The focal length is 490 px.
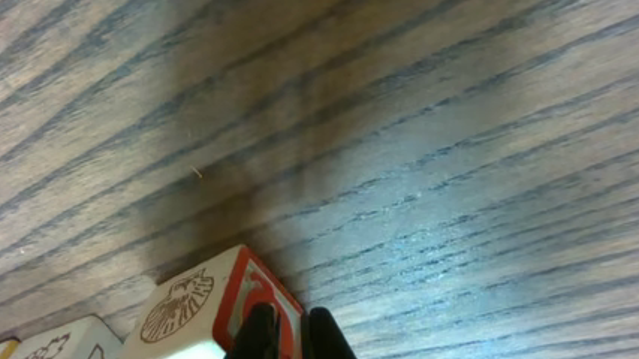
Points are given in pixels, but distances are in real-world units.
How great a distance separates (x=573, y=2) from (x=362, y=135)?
4.5 centimetres

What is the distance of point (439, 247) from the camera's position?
115mm

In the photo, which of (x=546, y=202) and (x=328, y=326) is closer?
(x=328, y=326)

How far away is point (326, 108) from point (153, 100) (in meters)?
0.037

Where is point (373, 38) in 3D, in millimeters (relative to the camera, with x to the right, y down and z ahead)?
(10, -27, 91)

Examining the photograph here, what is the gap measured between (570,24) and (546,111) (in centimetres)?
1.7

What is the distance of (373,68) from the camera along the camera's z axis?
94 mm

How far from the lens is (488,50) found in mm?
91

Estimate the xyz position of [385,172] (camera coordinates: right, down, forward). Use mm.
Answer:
(14, -2, 106)

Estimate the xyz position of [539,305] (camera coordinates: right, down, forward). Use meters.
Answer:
(0.053, 0.031, 0.121)

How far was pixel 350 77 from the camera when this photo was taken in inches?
3.75

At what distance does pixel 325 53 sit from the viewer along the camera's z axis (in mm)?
93

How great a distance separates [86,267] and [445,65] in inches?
4.00

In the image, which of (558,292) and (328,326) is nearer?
(328,326)

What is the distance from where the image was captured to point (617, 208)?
4.18 inches

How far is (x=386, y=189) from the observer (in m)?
0.108

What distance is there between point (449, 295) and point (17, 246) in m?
0.111

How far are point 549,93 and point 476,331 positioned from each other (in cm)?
6.4

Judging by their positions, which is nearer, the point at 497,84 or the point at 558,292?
the point at 497,84

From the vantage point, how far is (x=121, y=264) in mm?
124

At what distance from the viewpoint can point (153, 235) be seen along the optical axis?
0.390 feet
